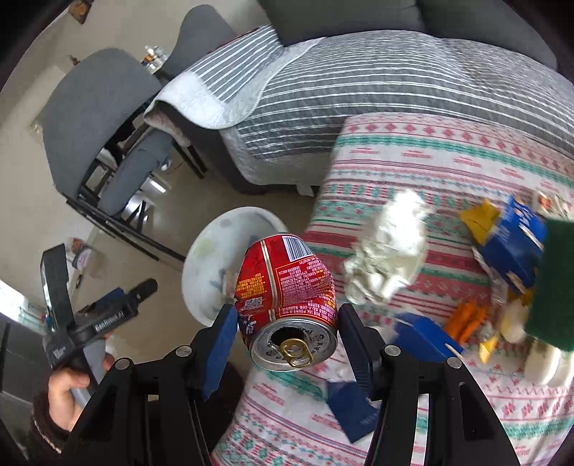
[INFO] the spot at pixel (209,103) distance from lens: 18 inches.
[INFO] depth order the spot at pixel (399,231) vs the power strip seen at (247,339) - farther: Not in the image.
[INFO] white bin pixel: (212,265)
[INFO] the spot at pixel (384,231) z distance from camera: 6 inches.
